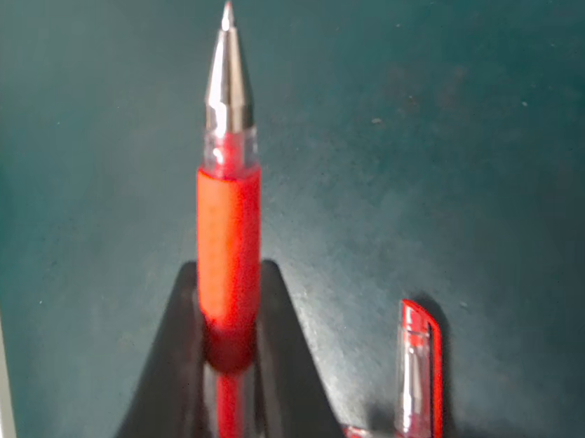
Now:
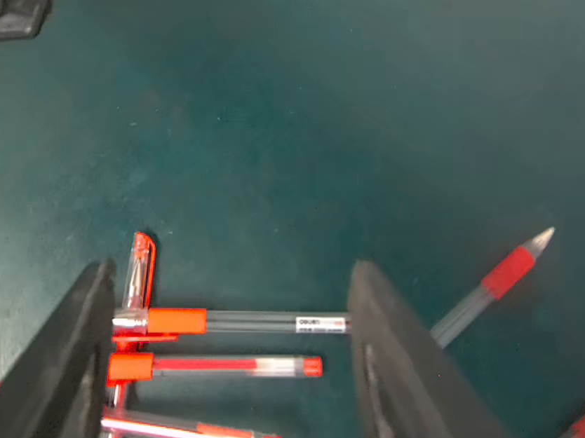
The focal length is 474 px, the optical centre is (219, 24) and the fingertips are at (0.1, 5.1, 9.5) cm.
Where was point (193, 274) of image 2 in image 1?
[520, 391]
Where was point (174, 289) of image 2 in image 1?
[485, 411]
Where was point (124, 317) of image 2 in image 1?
out of view
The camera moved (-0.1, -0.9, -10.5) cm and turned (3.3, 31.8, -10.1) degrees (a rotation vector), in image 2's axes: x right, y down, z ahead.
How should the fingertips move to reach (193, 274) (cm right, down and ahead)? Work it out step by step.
Same point in image 1: (520, 391)
Lens distortion: small
Without the rotation = (520, 391) rotated by (-3.3, -31.8, 10.1) degrees = (169, 405)
Disparity in y = 405 - 274 = 131 px
Pixels from centre = 405 - 24 = 381 px
Depth = (focal length * move down - pixels from centre * move ahead) / disparity = (474 * (-0.9) - 381 * (-10.5)) / 131 = (-426.6 - (-4000.5)) / 131 = 3573.9 / 131 = 27.3 cm
Right of the camera: about -1.5 cm
Down from the camera: about 13.5 cm
From the fingertips = (right, down, depth) - fingertips = (-1.5, 13.5, 27.3) - (0.1, 5.1, 9.5) = (-1.6, 8.4, 17.8) cm
Between the fingers? no
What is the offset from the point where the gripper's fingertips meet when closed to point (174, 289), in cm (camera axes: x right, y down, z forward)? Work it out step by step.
Same point in image 1: (485, 411)
Lens distortion: small
Without the rotation = (485, 411) rotated by (-3.3, -31.8, 10.1) degrees = (137, 433)
Disparity in y = 433 - 289 = 144 px
Pixels from centre = 433 - 24 = 409 px
Depth = (focal length * move down - pixels from centre * move ahead) / disparity = (474 * (-0.9) - 409 * (-10.5)) / 144 = (-426.6 - (-4294.5)) / 144 = 3867.9 / 144 = 26.9 cm
Right of the camera: about -2.6 cm
Down from the camera: about 14.1 cm
From the fingertips = (right, down, depth) - fingertips = (-2.6, 14.1, 26.9) - (0.1, 5.1, 9.5) = (-2.7, 9.0, 17.4) cm
Between the fingers? no
